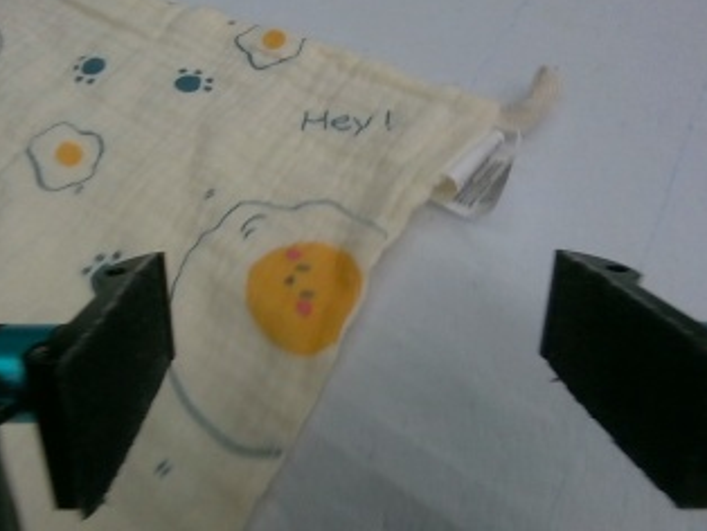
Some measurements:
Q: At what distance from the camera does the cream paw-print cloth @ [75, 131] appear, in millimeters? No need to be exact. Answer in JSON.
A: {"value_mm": 187}
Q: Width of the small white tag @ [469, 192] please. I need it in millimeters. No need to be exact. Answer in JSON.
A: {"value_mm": 15}
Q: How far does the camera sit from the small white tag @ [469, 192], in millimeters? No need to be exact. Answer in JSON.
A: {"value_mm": 158}
